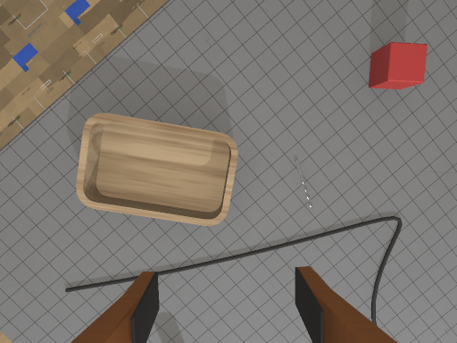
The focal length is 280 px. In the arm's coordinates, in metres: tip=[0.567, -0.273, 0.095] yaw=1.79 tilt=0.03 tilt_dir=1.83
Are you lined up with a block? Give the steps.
Block: pixel (397, 65)
Spot straight below the gripper: (221, 214)
Gap right in the picture ~ 0.145 m
Gap up in the picture ~ 0.123 m
Picture right, in the arm's axes = (cos(yaw), sin(yaw)) = (cos(1.79), sin(1.79)) = (-0.217, 0.976)
Picture up, in the arm's axes = (-sin(yaw), cos(yaw)) = (-0.976, -0.217)
Move = gap right * picture right + gap up * picture up = 0.145 * (-0.217, 0.976) + 0.123 * (-0.976, -0.217) = (-0.152, 0.115) m
Target = tip + move = (0.567, -0.273) + (-0.152, 0.115) = (0.415, -0.158) m
Length of the move = sqrt((-0.152)**2 + 0.115**2) = 0.191 m
Lined up (within 0.02 m)? 0.191 >= 0.02, so no
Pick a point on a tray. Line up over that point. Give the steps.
Tray: pixel (155, 170)
Spot straight below the gripper: (221, 214)
Gap right in the picture ~ -0.058 m
Gap up in the picture ~ 0.044 m
Picture right, in the arm's axes = (cos(yaw), sin(yaw)) = (cos(1.79), sin(1.79)) = (-0.217, 0.976)
Picture up, in the arm's axes = (-sin(yaw), cos(yaw)) = (-0.976, -0.217)
Move = gap right * picture right + gap up * picture up = -0.058 * (-0.217, 0.976) + 0.044 * (-0.976, -0.217) = (-0.030, -0.066) m
Target = tip + move = (0.567, -0.273) + (-0.030, -0.066) = (0.537, -0.339) m
Length of the move = sqrt((-0.030)**2 + (-0.066)**2) = 0.072 m
Lined up to begin with (within 0.02 m)? 0.072 >= 0.02, so no
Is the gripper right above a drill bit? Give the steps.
Drill bit: pixel (303, 183)
Spot straight below the gripper: (221, 214)
Gap right in the picture ~ 0.078 m
Gap up in the picture ~ 0.027 m
Picture right, in the arm's axes = (cos(yaw), sin(yaw)) = (cos(1.79), sin(1.79)) = (-0.217, 0.976)
Picture up, in the arm's axes = (-sin(yaw), cos(yaw)) = (-0.976, -0.217)
Move = gap right * picture right + gap up * picture up = 0.078 * (-0.217, 0.976) + 0.027 * (-0.976, -0.217) = (-0.043, 0.070) m
Target = tip + move = (0.567, -0.273) + (-0.043, 0.070) = (0.524, -0.203) m
Length of the move = sqrt((-0.043)**2 + 0.070**2) = 0.082 m
Lined up (within 0.02 m)? 0.082 >= 0.02, so no
